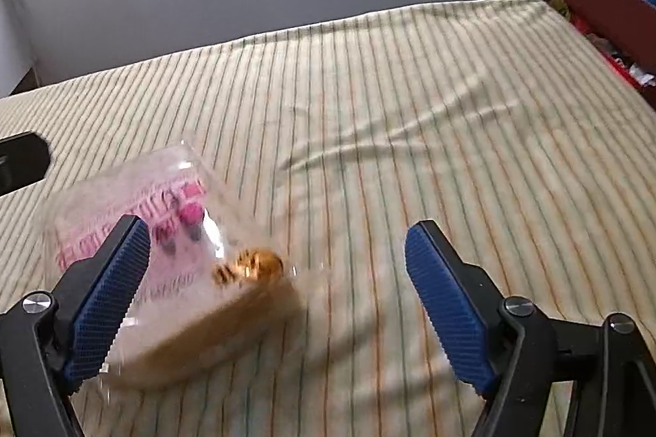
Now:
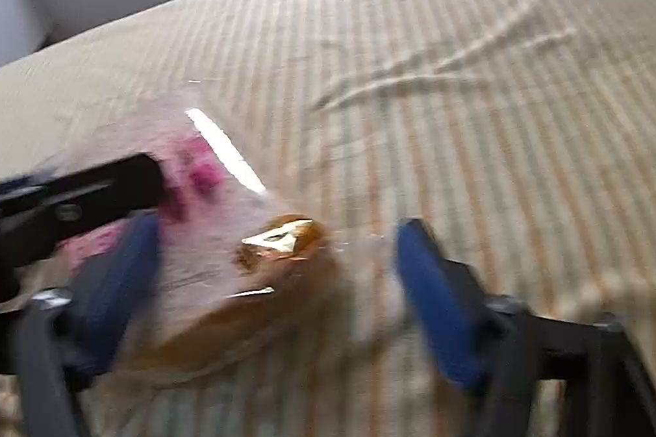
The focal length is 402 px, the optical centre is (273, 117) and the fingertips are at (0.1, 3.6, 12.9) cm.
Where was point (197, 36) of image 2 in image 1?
[180, 94]
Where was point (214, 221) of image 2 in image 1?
[195, 253]
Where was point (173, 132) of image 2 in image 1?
[163, 182]
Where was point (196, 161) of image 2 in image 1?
[179, 204]
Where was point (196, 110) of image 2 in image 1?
[182, 166]
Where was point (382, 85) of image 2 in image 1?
[341, 150]
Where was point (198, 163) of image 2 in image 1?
[181, 205]
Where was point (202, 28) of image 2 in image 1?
[185, 88]
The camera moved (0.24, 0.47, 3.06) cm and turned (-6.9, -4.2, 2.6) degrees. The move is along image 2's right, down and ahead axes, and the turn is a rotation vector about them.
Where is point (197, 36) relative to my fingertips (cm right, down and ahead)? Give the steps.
Same point in image 1: (180, 94)
Lens distortion: too large to triangulate
Estimated depth ≈ 25.4 cm
Right of the camera ≈ -4.9 cm
Down from the camera ≈ -5.3 cm
Offset = (right, down, depth) - fingertips = (-4.9, -5.3, 25.4) - (0.1, 3.6, 12.9) = (-5.0, -8.9, 12.5) cm
Between the fingers? no
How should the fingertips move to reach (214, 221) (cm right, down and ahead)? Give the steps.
Same point in image 1: (195, 253)
Lens distortion: too large to triangulate
Estimated depth ≈ 11.1 cm
Right of the camera = (x - centre x) · depth / focal length = (214 - 273) · 11.1 / 402 = -1.6 cm
Down from the camera = (y - centre y) · depth / focal length = (221 - 117) · 11.1 / 402 = 2.9 cm
Offset = (right, down, depth) - fingertips = (-1.6, 2.9, 11.1) - (0.1, 3.6, 12.9) = (-1.7, -0.7, -1.8) cm
Between the fingers? maybe
